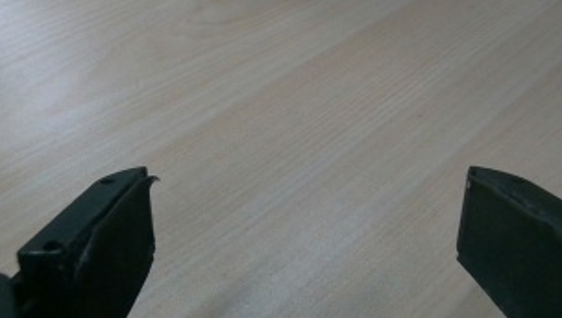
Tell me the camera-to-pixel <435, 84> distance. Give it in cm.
18.0
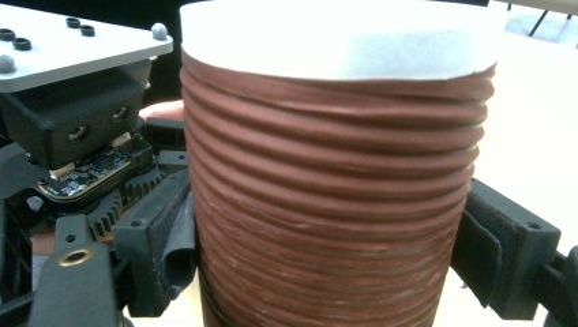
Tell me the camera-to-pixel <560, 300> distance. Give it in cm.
6.2
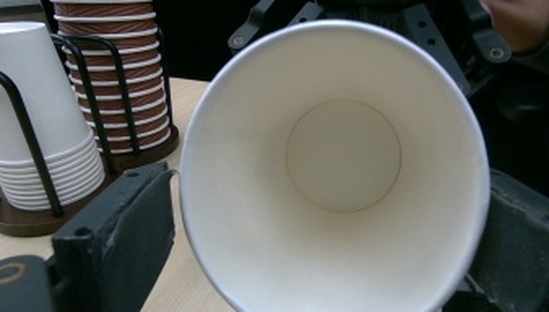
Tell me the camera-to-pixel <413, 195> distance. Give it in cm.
10.4
